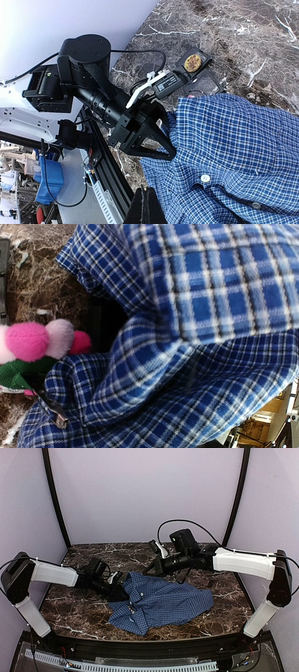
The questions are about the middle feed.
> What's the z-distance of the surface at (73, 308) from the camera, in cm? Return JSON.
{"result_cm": 10.7}
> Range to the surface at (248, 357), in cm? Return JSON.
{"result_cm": 6.2}
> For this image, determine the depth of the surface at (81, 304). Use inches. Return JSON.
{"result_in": 4.4}
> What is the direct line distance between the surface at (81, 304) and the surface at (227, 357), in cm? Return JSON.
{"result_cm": 10.2}
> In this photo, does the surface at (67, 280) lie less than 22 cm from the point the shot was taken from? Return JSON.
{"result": true}
